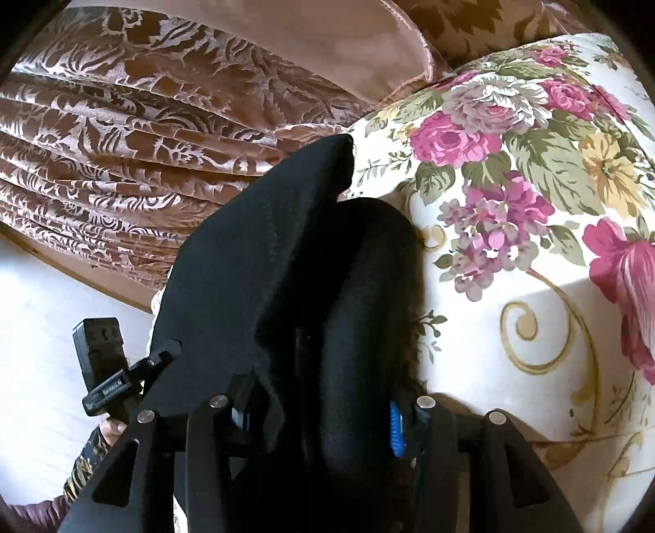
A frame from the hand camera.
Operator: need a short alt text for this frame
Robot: A black gripper at a folded black cloth, beside floral fabric and shiny brown patterned fabric.
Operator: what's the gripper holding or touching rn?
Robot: It's touching a bunched-up piece of black fabric between its jaws.
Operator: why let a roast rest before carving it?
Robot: Resting lets the juices settle back into the meat, so less runs out when you cut it.
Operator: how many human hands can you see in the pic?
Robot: One, partly visible.
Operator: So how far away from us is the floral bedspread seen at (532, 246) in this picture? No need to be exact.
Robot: Maybe 0.07 metres.
